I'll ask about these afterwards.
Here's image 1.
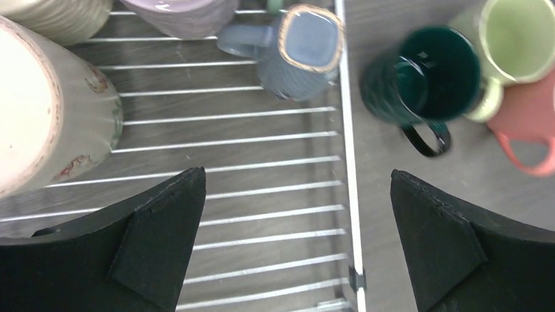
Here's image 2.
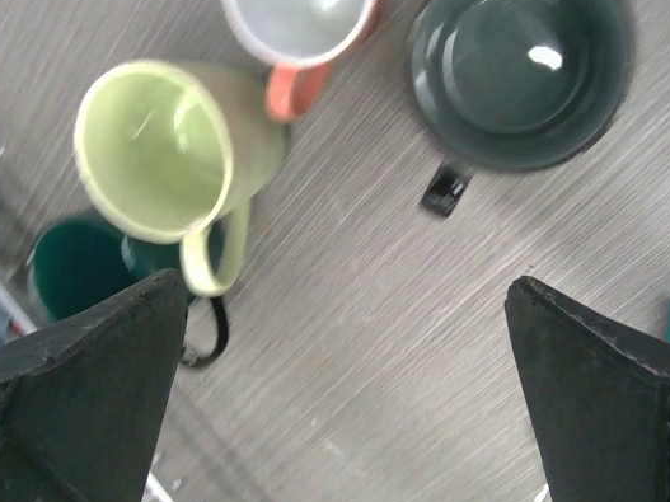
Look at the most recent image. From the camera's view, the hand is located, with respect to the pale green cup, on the right.
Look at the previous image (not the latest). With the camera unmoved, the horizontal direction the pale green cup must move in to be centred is left.
